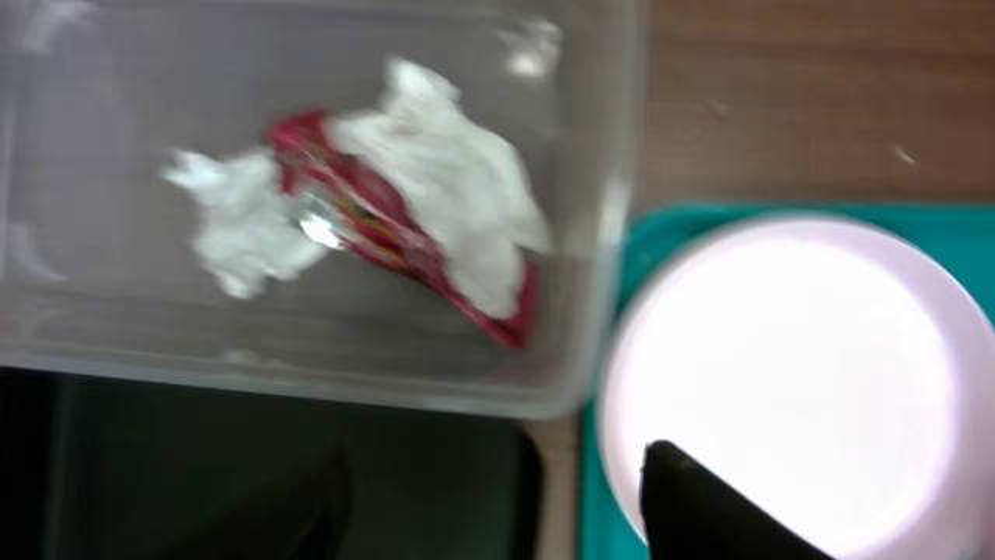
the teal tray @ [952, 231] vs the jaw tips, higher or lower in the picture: Higher
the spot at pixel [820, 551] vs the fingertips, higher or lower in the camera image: Lower
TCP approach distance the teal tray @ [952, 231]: 16.1 centimetres
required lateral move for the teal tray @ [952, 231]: Right
